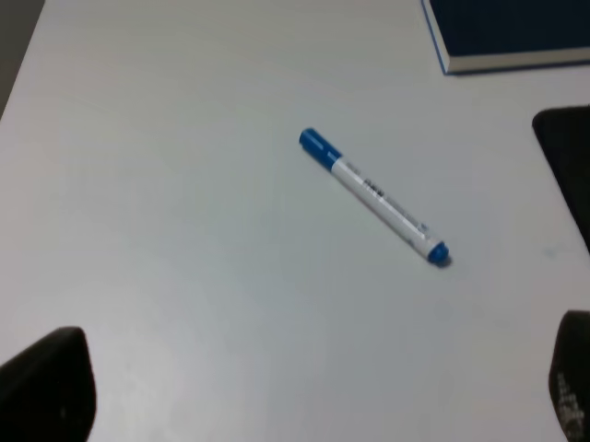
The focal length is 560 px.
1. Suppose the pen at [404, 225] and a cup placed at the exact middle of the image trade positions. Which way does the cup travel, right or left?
right
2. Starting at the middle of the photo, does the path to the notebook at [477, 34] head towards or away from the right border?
towards
